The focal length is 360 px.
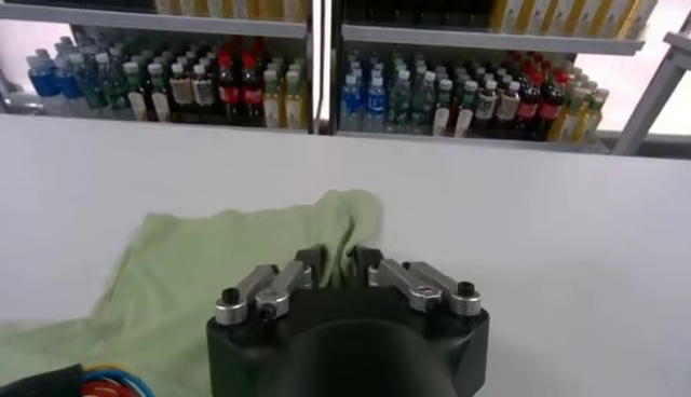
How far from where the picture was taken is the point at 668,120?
73.15 inches

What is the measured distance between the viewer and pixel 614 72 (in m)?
1.568

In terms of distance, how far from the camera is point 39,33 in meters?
1.196

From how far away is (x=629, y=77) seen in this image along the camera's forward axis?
5.308ft
